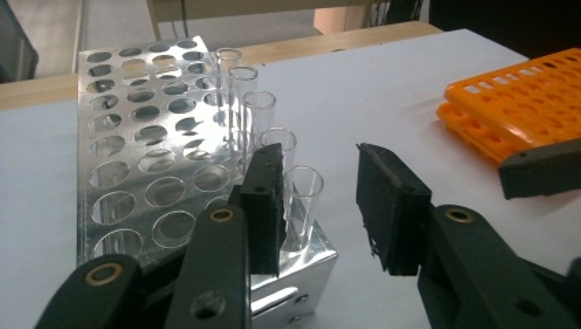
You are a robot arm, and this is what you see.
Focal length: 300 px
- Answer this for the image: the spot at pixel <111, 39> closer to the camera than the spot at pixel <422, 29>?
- No.
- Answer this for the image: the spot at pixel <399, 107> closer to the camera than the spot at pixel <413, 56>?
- Yes.
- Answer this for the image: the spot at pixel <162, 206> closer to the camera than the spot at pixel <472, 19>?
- Yes.
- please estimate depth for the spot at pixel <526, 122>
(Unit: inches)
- 10.0 inches.
